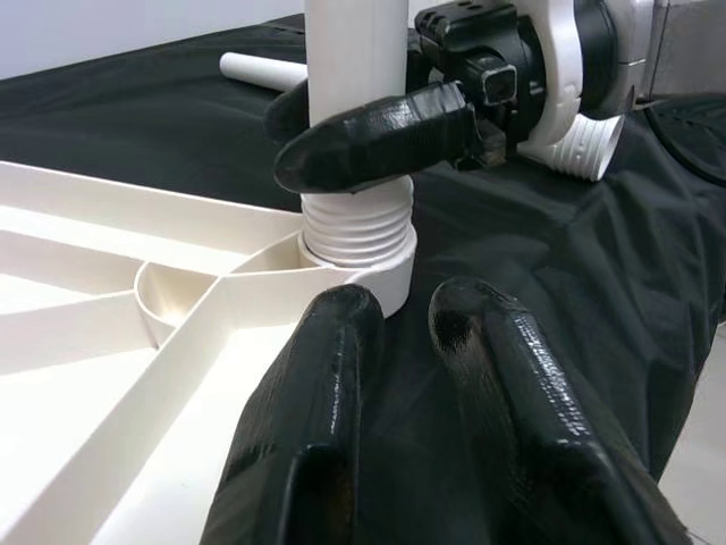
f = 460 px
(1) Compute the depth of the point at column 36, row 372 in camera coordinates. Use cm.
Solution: 18.4
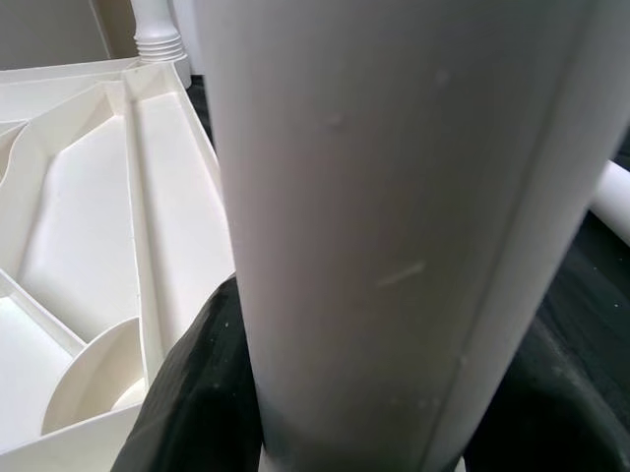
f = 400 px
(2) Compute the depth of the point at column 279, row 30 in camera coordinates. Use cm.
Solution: 4.0
